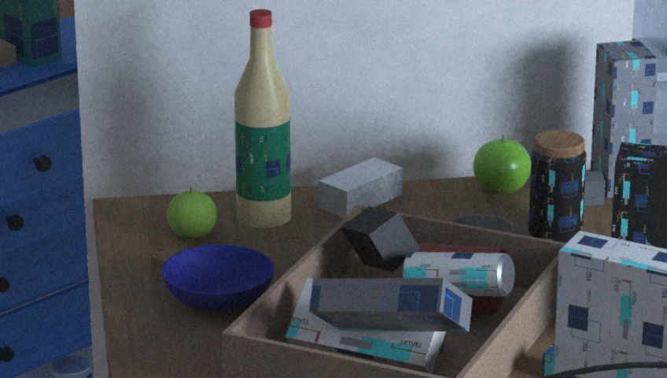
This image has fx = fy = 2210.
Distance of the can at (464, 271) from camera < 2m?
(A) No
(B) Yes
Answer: (A) No
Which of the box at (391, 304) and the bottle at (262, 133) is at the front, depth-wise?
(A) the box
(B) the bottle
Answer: (A) the box
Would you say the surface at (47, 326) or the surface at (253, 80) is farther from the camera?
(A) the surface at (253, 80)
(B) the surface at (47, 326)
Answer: (B) the surface at (47, 326)
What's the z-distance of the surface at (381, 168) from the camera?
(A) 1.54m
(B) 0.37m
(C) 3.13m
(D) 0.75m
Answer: (C) 3.13m
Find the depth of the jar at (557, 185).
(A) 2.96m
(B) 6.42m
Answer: (A) 2.96m
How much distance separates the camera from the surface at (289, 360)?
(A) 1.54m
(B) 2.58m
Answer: (B) 2.58m
